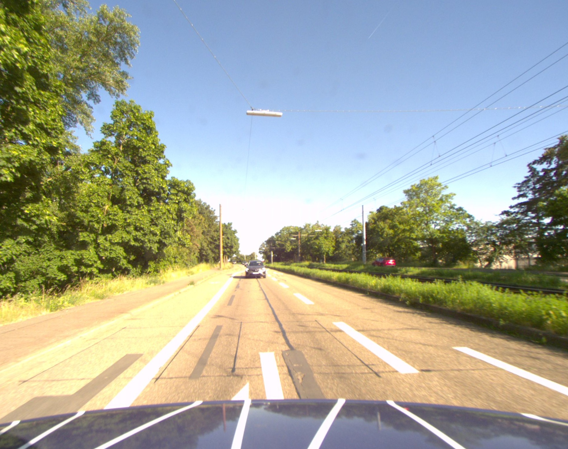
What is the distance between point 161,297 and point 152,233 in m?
6.80

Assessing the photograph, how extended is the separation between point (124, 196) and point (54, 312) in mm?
9335

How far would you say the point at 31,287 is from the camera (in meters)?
13.7

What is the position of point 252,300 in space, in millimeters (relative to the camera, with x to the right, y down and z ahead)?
(-1553, 3138, 11087)

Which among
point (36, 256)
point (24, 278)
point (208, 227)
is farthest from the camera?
point (208, 227)

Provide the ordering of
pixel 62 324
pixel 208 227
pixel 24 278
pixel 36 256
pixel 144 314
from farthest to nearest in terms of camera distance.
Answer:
pixel 208 227
pixel 36 256
pixel 24 278
pixel 144 314
pixel 62 324

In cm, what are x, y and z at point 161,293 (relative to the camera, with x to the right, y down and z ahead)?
(-663, 351, 1319)

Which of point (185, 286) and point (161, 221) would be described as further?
point (161, 221)

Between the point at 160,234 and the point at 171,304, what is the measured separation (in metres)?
8.95

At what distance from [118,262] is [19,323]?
916 cm

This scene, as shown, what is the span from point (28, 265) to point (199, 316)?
17.8 meters

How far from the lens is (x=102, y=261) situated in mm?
17124

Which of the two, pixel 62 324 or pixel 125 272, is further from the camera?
pixel 125 272

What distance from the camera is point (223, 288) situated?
51.6 ft

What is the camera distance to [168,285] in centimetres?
1765

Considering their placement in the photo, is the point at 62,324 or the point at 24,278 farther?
the point at 24,278

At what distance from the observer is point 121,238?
49.7ft

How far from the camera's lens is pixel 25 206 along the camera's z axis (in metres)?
8.56

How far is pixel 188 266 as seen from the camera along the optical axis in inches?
1453

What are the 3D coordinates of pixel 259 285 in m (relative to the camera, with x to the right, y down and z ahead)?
(-1.93, 3.88, 17.31)

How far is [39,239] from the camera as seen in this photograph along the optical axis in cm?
937

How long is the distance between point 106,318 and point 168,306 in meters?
2.71

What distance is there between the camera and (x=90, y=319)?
7182 millimetres
